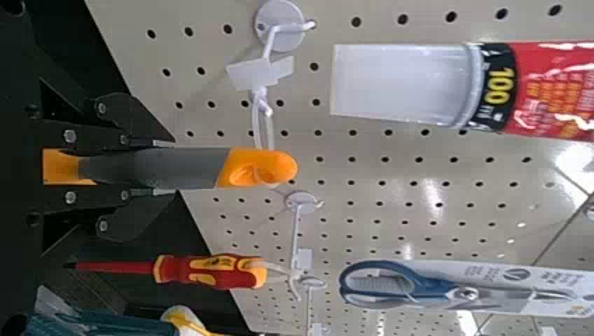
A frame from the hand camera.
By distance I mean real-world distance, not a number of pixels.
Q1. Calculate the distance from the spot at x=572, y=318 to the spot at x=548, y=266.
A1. Measured in 3D, the distance from the spot at x=572, y=318 to the spot at x=548, y=266 is 6.4 in.

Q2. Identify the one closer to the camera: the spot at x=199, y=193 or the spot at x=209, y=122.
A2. Between the spot at x=199, y=193 and the spot at x=209, y=122, the one more in the foreground is the spot at x=209, y=122.

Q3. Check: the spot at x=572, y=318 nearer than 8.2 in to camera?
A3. no

